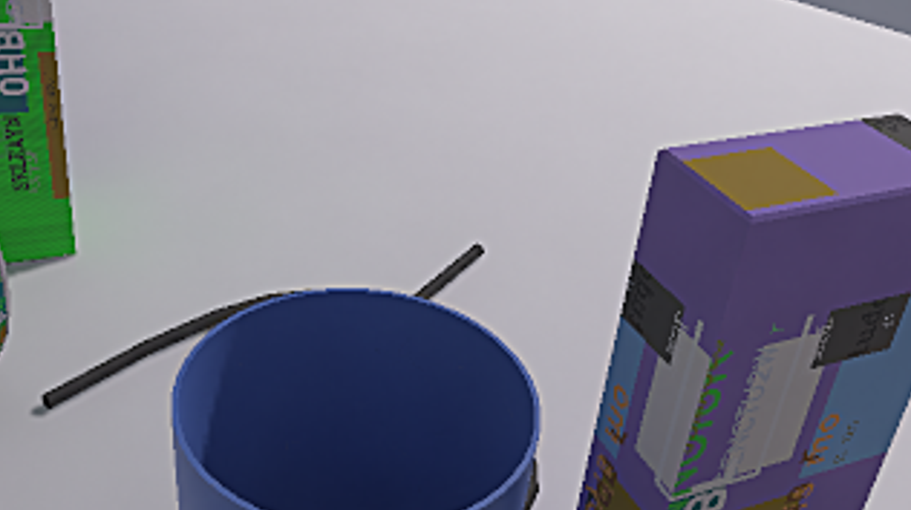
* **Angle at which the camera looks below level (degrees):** 33°
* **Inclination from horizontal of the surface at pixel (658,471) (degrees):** 90°
